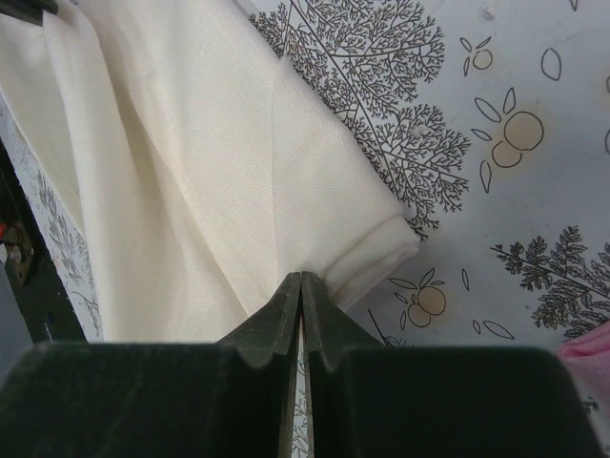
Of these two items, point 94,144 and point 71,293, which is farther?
point 71,293

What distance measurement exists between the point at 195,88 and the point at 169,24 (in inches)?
1.42

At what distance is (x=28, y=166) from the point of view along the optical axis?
1.116 feet

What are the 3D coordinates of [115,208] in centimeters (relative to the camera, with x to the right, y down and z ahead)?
(-9.4, -1.2, 18.5)

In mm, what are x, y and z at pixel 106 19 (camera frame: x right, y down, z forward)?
(-108, -115, 200)

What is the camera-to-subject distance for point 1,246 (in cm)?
42.2

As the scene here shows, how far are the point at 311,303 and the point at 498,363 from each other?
7.6 centimetres

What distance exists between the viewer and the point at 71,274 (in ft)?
1.022

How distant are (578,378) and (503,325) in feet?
0.076

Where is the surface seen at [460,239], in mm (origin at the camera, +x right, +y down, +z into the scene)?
(50, 2, 120)

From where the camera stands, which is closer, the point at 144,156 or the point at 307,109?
the point at 307,109

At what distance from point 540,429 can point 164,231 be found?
7.55 inches

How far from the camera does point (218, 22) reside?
16.0cm

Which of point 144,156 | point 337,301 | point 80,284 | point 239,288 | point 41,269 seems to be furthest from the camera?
point 41,269

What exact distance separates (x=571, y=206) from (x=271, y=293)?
0.111 meters

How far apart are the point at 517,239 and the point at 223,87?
129 mm

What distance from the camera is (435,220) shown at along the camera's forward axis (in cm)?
12.5

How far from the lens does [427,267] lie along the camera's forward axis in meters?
0.128

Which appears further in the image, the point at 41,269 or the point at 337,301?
the point at 41,269

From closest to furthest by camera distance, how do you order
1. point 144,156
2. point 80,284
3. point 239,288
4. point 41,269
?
point 239,288, point 144,156, point 80,284, point 41,269

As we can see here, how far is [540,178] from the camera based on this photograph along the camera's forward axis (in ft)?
0.344

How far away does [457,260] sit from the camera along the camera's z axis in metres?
0.122

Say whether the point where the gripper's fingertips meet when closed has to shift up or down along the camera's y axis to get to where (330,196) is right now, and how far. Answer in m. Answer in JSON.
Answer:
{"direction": "up", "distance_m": 0.032}

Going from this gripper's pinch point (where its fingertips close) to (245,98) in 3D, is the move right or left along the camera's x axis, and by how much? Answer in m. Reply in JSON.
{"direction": "left", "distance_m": 0.024}

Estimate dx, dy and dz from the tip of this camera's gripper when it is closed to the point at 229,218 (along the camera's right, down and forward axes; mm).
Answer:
(-33, -26, 21)

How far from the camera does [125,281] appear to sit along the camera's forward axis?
18.7 cm

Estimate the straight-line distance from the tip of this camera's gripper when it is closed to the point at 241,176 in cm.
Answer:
5.3
